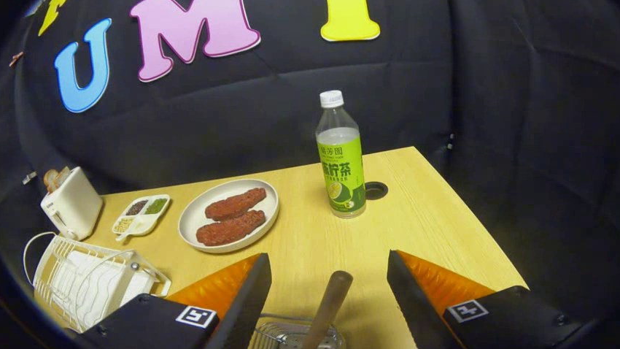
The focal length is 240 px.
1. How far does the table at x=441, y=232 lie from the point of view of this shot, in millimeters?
297
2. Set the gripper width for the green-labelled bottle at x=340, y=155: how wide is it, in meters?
0.058
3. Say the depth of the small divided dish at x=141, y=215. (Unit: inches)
16.2
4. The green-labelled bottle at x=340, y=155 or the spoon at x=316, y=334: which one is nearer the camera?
spoon
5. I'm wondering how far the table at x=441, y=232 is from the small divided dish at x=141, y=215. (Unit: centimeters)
60.3
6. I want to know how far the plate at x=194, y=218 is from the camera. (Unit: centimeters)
40.1
